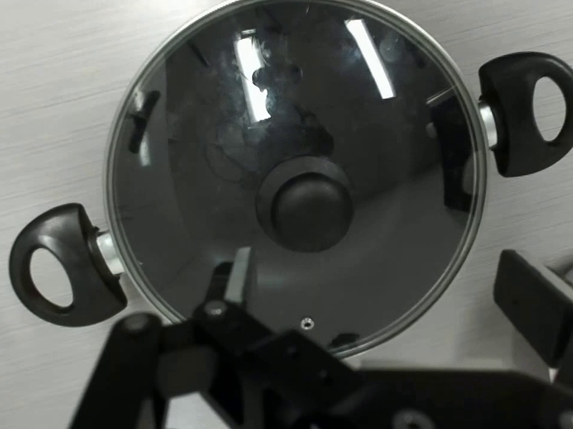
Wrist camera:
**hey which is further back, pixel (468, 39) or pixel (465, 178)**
Pixel (468, 39).

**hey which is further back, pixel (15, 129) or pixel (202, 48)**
Pixel (15, 129).

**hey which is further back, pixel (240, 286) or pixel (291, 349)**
Pixel (240, 286).

